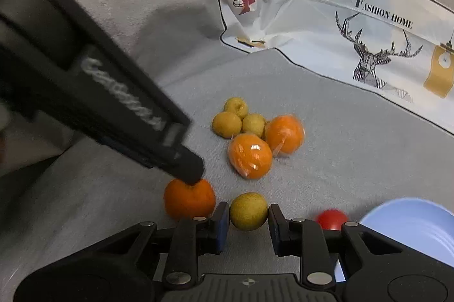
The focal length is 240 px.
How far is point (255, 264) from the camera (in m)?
0.16
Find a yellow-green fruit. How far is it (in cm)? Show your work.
Position in the image: (248, 210)
Edges: (247, 230), (250, 192)
Apparent size = √((250 − 247)² + (230 − 192)²) = 38 px
Real size ≈ 2.4 cm
Depth = focal length × real size / apparent size = 240 × 2.4 / 38 = 15.2 cm
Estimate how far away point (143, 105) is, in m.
0.07
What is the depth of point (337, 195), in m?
0.21
